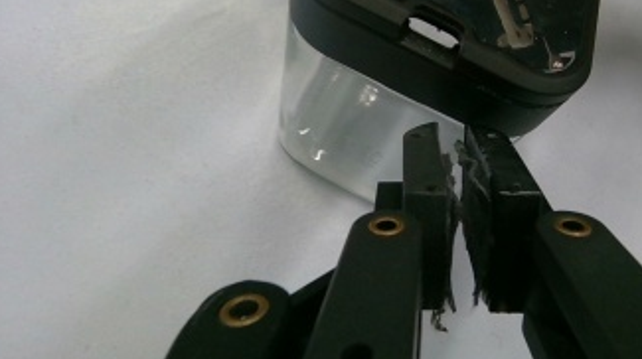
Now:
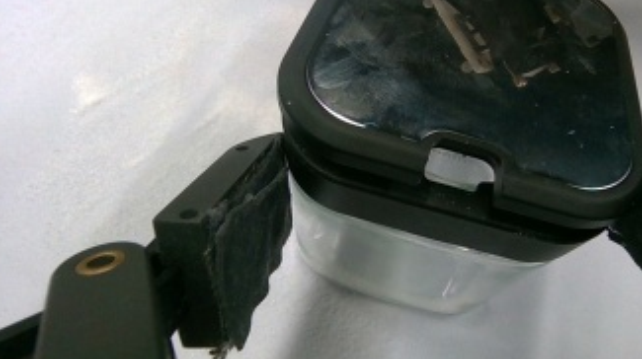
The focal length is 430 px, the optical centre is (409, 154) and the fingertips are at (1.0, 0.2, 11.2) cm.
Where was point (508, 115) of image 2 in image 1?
[481, 2]
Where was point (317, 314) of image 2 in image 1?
[282, 195]
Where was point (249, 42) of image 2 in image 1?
out of view
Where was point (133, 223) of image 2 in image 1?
[126, 82]
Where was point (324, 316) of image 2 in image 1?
[289, 198]
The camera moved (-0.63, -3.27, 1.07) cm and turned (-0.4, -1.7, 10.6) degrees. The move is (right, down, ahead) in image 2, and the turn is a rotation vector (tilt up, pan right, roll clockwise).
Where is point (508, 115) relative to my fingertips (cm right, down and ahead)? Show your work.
Same point in image 1: (481, 2)
Lens distortion: small
Corrected for the turn = (481, 2) rotated by (0.4, 1.7, -10.6) degrees = (465, -14)
Shift in y = -14 - 115 = -129 px
Pixels from centre = -14 - 154 = -168 px
Depth = (focal length · move down - pixels from centre · move ahead) / shift = (430 · (-3.27) - (-168) · 1.07) / (-129) = (-1406.1 - (-179.76)) / (-129) = -1226.34 / (-129) = 9.5 cm
Right of the camera = (x - centre x) · depth / focal length = (508 - 409) · 9.5 / 430 = 2.2 cm
Down from the camera = (y - centre y) · depth / focal length = (115 - 154) · 9.5 / 430 = -0.9 cm
Offset = (right, down, depth) - fingertips = (2.2, -0.9, 9.5) - (1.0, 0.2, 11.2) = (1.2, -1.1, -1.7) cm
Between the fingers? maybe
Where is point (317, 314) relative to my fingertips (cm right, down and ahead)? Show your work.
Same point in image 1: (282, 195)
Lens distortion: small
Corrected for the turn = (282, 195) rotated by (0.4, 1.7, -10.6) degrees = (305, 213)
Shift in y = 213 - 314 = -101 px
Pixels from centre = 213 - 154 = 59 px
Depth = (focal length · move down - pixels from centre · move ahead) / shift = (430 · (-3.27) - 59 · 1.07) / (-101) = (-1406.1 - 63.13) / (-101) = -1469.23 / (-101) = 14.5 cm
Right of the camera = (x - centre x) · depth / focal length = (317 - 409) · 14.5 / 430 = -3.1 cm
Down from the camera = (y - centre y) · depth / focal length = (314 - 154) · 14.5 / 430 = 5.4 cm
Offset = (right, down, depth) - fingertips = (-3.1, 5.4, 14.5) - (1.0, 0.2, 11.2) = (-4.1, 5.2, 3.3) cm
Between the fingers? no
